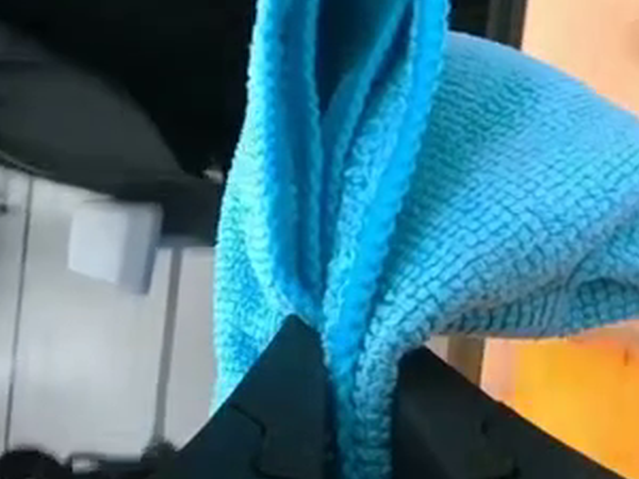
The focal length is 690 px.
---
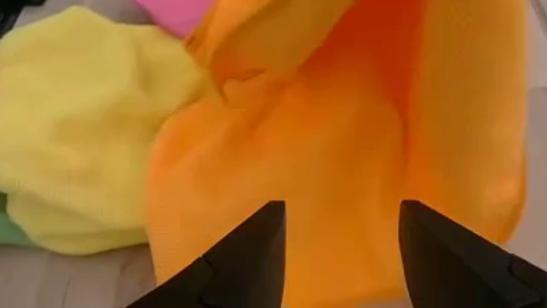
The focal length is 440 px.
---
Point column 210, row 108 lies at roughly 277 mm from the camera.
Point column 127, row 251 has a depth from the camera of 279 mm.
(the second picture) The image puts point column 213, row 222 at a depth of 247 mm.
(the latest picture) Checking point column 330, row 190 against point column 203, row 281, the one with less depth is point column 203, row 281.
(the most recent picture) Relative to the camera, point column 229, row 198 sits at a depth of 252 mm.
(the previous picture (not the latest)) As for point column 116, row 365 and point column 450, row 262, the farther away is point column 116, row 365.
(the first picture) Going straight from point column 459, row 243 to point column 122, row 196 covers 670 mm.
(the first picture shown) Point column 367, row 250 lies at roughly 87 mm from the camera.
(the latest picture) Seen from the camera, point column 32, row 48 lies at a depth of 309 mm.
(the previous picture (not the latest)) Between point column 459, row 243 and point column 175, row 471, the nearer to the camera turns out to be point column 175, row 471.
